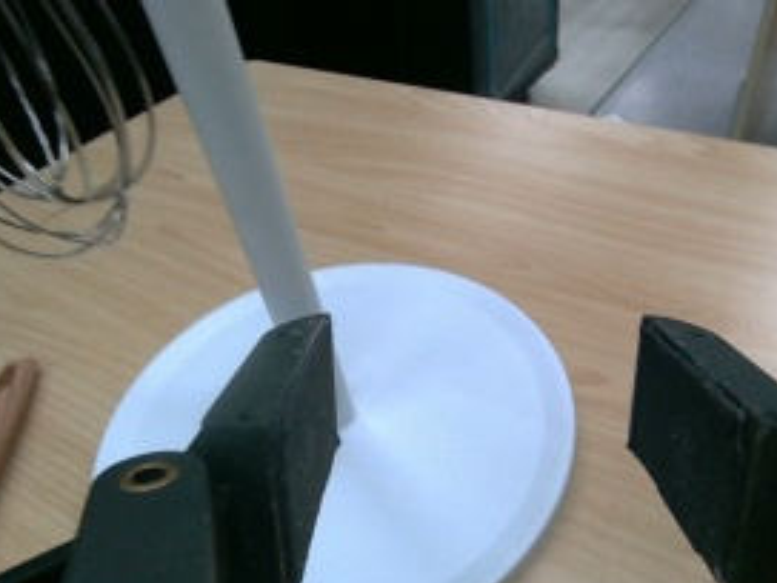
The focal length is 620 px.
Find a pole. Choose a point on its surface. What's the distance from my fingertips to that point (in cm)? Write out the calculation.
Where the fingertips would meet: pixel (498, 378), depth ≈ 11.2 cm
Pole: pixel (232, 141), depth ≈ 17.5 cm
Ahead = object depth - fingertip depth = 17.5 - 11.2 = 6.3 cm
Right of the fingertips ≈ -7.0 cm
Down from the fingertips ≈ -6.3 cm
Straight-line distance = sqrt(ahead^2 + right^2 + down^2) = sqrt(6.3^2 + (-7.0)^2 + (-6.3)^2) = 11.3 cm
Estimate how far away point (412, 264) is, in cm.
36.2
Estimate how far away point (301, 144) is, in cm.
48.1
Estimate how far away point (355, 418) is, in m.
0.27
